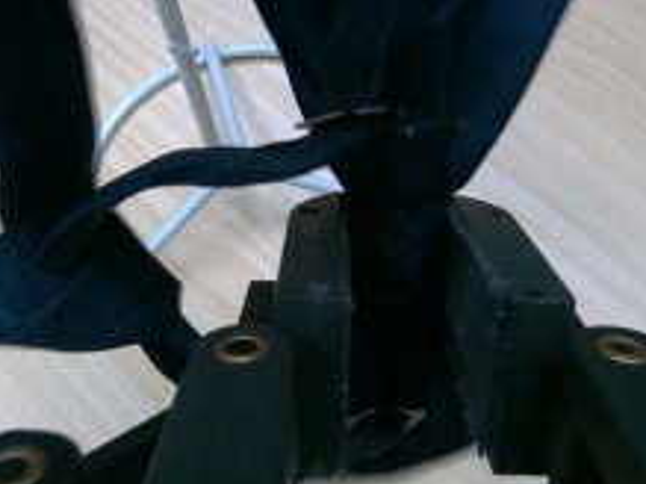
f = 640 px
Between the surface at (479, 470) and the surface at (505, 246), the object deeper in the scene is the surface at (479, 470).
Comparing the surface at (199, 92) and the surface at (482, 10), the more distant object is the surface at (199, 92).
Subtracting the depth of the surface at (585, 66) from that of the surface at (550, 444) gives -20 centimetres.
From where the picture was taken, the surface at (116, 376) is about 23 centimetres away.
